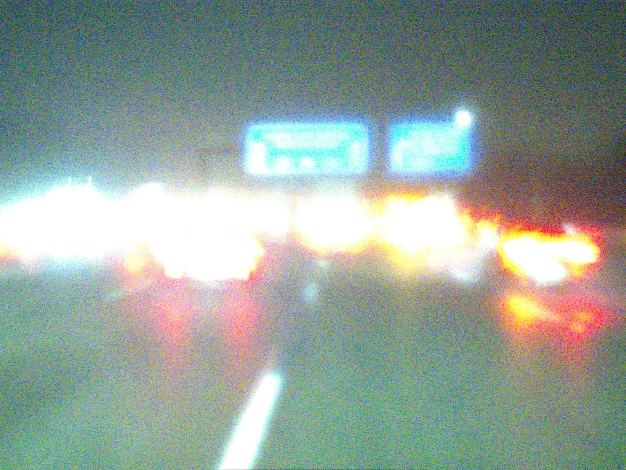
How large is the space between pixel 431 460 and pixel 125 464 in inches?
74.1

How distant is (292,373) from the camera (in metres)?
12.4

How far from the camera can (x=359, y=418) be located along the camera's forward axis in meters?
9.83

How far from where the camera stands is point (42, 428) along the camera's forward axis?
9225mm

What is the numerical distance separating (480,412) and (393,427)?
0.99m

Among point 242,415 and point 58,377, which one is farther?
point 58,377

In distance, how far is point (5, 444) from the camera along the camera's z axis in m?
8.76

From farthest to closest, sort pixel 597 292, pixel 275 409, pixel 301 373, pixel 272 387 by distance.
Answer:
pixel 597 292 > pixel 301 373 > pixel 272 387 > pixel 275 409

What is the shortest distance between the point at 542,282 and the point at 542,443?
17.3m

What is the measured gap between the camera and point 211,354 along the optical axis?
1430 cm

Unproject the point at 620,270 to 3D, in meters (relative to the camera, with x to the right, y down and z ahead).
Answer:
(5.94, 0.68, 25.92)

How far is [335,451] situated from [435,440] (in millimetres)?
931

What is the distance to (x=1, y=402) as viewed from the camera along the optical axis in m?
10.7

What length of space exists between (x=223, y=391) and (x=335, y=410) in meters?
1.67

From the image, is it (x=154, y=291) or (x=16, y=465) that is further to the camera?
(x=154, y=291)

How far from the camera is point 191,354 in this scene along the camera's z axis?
14.7 m

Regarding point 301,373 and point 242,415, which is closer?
point 242,415

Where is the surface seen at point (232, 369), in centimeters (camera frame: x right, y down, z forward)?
(-78, 130, 1300)

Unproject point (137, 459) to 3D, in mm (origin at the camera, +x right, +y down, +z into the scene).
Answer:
(-1069, 1359, 8174)

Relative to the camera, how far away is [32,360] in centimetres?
1368

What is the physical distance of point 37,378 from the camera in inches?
478

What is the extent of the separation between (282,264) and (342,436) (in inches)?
604

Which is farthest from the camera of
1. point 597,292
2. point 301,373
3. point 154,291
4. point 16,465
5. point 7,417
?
point 597,292
